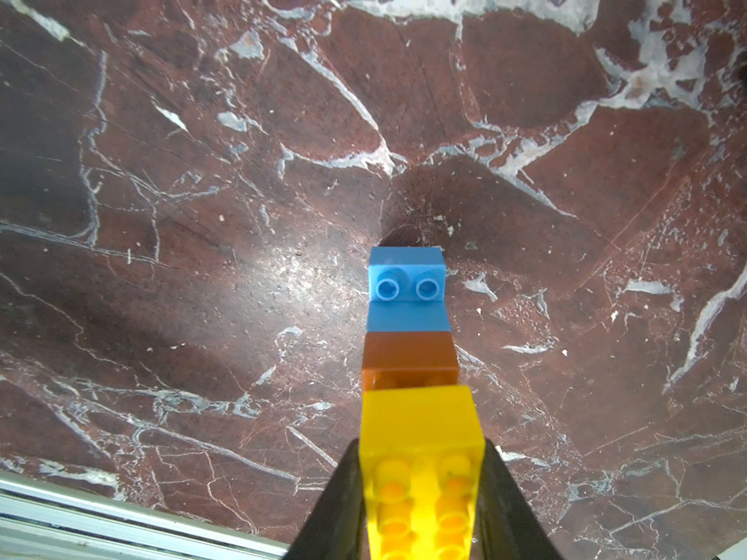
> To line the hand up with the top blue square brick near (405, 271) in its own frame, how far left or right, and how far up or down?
left 0.6 cm / up 3.3 cm
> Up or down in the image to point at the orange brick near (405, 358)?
up
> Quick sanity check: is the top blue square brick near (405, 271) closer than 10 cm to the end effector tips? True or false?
true
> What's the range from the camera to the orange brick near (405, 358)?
10.4 cm
